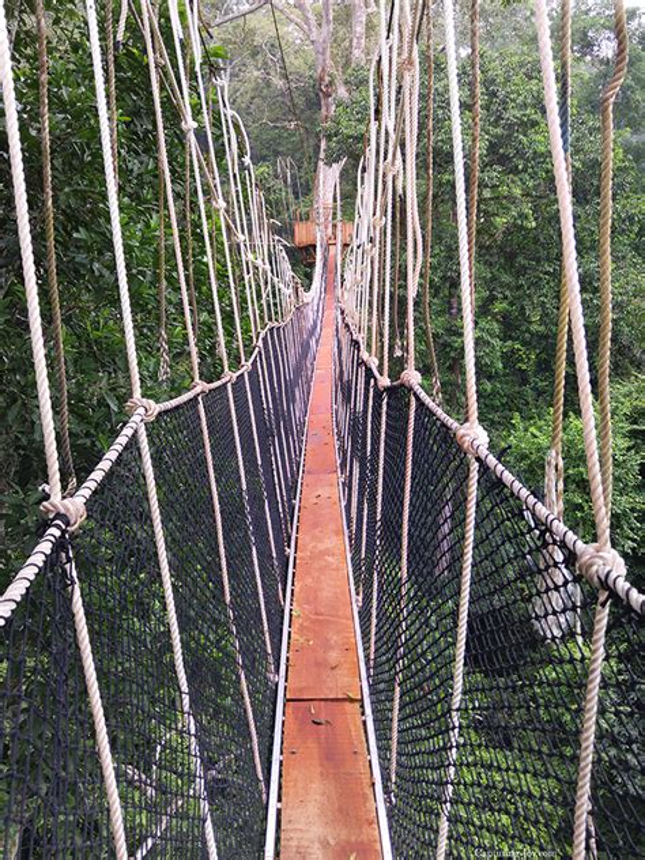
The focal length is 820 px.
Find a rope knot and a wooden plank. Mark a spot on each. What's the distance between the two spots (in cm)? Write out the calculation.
Rope knot: pixel (599, 562), depth ≈ 140.0 cm
Wooden plank: pixel (327, 785), depth ≈ 247.1 cm
Offset across the image ≈ 95.9 cm
Depth offset = 247.1 - 140.0 = 107.1 cm
Straight-line distance = sqrt(offset across the image^2 + depth offset^2) = sqrt(95.9^2 + 107.1^2) = 143.8 cm
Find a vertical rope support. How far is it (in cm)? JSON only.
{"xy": [177, 640], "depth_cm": 203.0}
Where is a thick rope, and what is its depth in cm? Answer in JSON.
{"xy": [403, 593], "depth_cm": 258.3}
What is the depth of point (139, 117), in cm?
323.5
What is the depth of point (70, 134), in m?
2.720
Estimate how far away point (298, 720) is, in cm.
271.8
